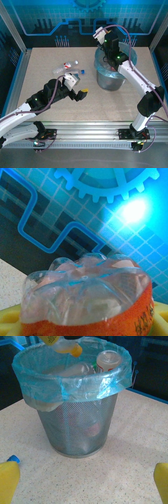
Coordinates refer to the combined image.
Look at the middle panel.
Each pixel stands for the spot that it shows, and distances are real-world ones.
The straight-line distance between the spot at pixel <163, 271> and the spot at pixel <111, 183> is 11 in.
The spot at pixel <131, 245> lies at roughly 15 in from the camera.
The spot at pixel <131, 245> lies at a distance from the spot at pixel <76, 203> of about 7 in.
